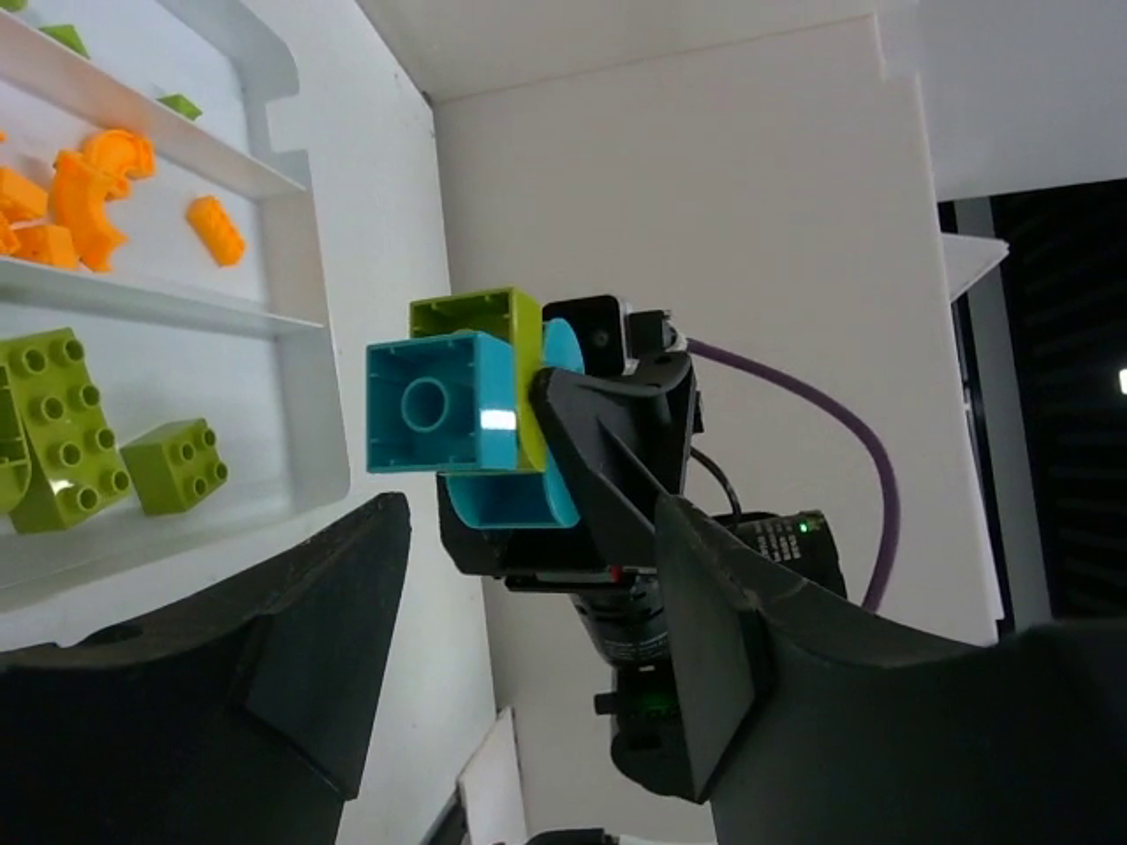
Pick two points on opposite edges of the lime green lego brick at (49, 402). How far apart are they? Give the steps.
Real span ≈ 6.3 cm
Edge pixels: (35, 334), (75, 524)
Span in the image = √((75 − 35)² + (524 − 334)²) = 194 px
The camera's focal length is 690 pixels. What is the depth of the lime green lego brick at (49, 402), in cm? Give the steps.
Distance = focal length × real span ÷ span in the image = 690 × 6.3 ÷ 194 = 22.4 cm
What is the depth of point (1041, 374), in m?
3.555
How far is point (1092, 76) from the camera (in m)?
0.954
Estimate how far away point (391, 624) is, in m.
0.134
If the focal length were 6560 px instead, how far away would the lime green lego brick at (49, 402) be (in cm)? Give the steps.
Distance = focal length × real span ÷ span in the image = 6560 × 6.3 ÷ 194 = 213.0 cm
